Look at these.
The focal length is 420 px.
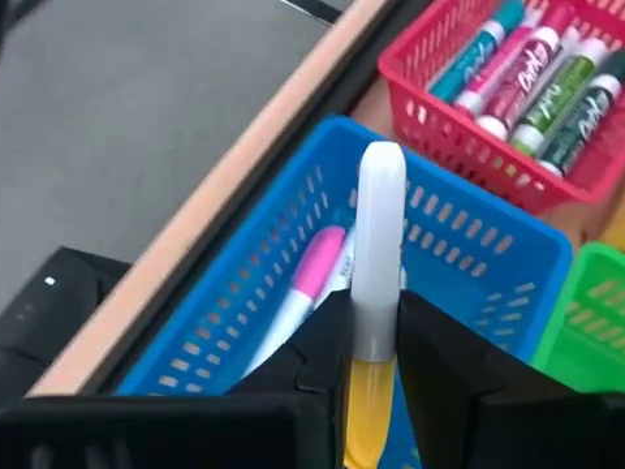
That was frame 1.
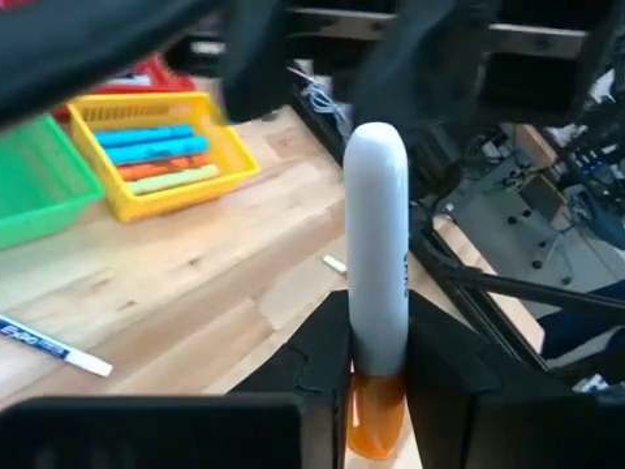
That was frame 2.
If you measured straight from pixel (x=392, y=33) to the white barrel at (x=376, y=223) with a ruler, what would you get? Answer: Straight line: 8.1 cm.
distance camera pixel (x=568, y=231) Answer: 342.6 cm.
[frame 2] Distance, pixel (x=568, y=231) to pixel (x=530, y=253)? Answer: About 53.7 cm apart.
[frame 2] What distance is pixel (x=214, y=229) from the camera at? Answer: Pixel (x=214, y=229) sits about 45.0 cm away.
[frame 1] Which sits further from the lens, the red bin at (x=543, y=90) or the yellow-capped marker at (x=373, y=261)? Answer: The red bin is the more distant one.
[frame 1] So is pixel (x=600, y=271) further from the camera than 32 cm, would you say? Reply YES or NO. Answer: NO
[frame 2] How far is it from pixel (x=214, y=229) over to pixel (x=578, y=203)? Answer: Roughly 350.4 cm in a straight line.
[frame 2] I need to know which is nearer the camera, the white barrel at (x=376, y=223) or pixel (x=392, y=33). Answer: the white barrel at (x=376, y=223)
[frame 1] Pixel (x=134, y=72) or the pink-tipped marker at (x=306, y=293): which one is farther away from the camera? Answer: Pixel (x=134, y=72) is further away.
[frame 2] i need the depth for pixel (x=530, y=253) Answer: 319.8 cm or so.
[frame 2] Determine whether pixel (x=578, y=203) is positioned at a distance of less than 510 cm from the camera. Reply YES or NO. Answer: YES
